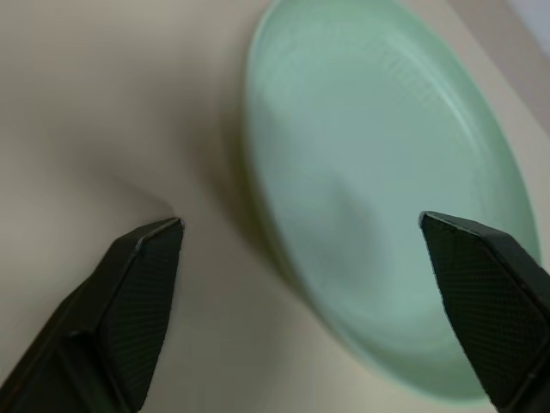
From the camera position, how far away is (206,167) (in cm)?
11.5

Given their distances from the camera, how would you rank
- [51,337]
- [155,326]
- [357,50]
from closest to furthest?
[51,337], [155,326], [357,50]

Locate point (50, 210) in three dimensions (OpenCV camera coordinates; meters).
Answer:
(-0.058, 0.001, 0.088)

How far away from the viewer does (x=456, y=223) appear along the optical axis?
8.7 cm

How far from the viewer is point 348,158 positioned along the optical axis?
15.6 centimetres

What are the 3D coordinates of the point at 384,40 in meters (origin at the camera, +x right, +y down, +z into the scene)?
(0.066, -0.095, 0.195)

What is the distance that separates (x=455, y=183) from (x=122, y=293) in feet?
0.68

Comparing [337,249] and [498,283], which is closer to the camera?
[498,283]

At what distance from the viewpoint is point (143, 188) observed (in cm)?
10.2

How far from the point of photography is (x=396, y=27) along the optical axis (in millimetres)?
200

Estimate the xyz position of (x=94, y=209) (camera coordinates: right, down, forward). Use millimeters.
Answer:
(-49, 1, 93)

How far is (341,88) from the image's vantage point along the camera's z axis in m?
0.17

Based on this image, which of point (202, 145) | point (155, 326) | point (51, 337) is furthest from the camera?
point (202, 145)

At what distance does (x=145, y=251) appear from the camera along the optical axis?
0.239 feet

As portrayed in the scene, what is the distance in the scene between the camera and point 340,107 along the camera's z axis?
166 millimetres

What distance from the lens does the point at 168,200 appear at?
0.10m

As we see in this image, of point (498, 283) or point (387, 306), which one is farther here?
point (387, 306)

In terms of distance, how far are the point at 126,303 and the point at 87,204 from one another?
4.1 cm

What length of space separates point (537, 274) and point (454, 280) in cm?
2.3

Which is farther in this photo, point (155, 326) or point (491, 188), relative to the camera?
point (491, 188)

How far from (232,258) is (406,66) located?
0.556ft

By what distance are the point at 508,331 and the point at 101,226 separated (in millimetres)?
99

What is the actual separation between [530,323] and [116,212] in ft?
0.33
